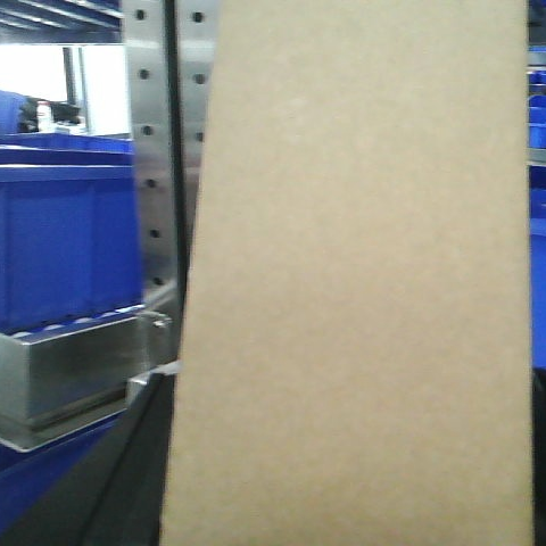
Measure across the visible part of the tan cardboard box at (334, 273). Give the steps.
Physical size ~ 4.7 cm
Edge pixels: (190, 273), (529, 273)
Size in pixels = 529 - 190 = 339 px
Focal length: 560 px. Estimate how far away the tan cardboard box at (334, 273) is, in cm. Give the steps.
Depth = focal length * physical size / size in pixels = 560 * 4.7 / 339 = 7.8 cm
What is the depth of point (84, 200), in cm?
62.2
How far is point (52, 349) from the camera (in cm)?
51.7
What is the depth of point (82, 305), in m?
0.658
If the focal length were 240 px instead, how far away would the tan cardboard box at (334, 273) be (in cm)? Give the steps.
Depth = focal length * physical size / size in pixels = 240 * 4.7 / 339 = 3.3 cm
